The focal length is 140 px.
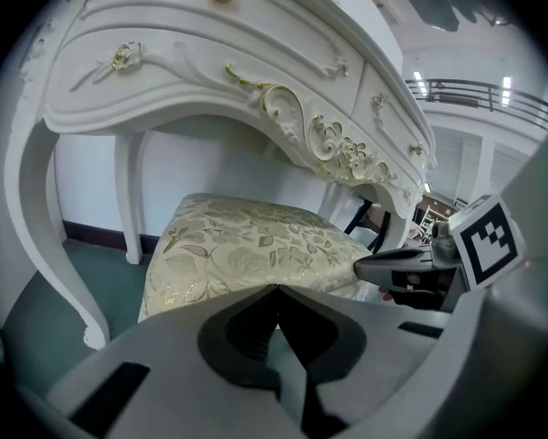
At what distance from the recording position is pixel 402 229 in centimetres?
36.3

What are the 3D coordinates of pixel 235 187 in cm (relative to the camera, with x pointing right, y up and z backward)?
(-17.1, 14.5, -59.1)

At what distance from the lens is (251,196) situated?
2.101 ft

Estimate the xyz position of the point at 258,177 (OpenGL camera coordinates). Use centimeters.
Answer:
(-7.2, 19.4, -60.7)

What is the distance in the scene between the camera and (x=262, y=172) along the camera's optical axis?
605 millimetres

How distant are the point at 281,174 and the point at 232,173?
23.2cm

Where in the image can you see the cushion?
(251, 244)

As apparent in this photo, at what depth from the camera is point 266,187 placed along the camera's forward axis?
25.30 inches

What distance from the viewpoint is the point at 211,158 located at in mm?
501

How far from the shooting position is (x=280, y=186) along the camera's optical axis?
667mm

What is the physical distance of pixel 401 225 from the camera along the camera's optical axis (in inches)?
14.33

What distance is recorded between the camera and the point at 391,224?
0.39 m
